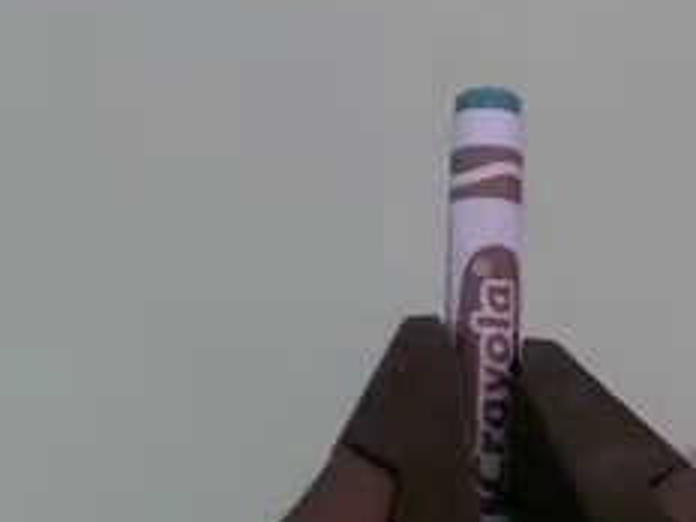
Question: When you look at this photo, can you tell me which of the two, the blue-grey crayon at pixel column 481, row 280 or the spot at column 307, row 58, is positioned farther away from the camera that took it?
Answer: the spot at column 307, row 58

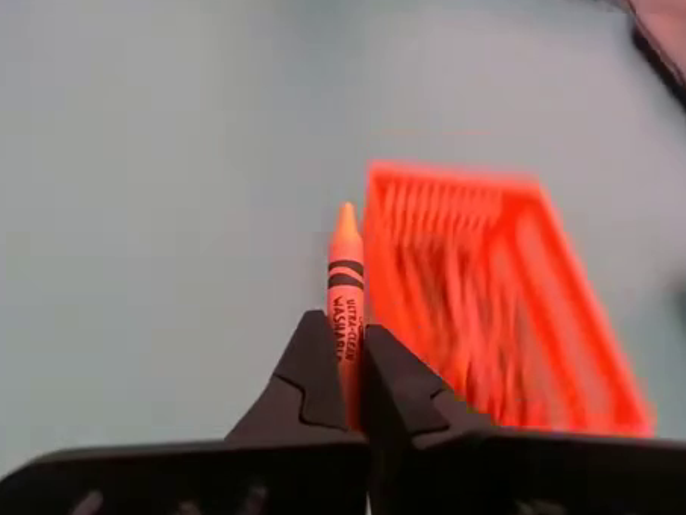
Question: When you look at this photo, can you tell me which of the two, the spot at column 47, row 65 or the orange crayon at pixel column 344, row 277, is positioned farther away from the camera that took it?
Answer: the spot at column 47, row 65

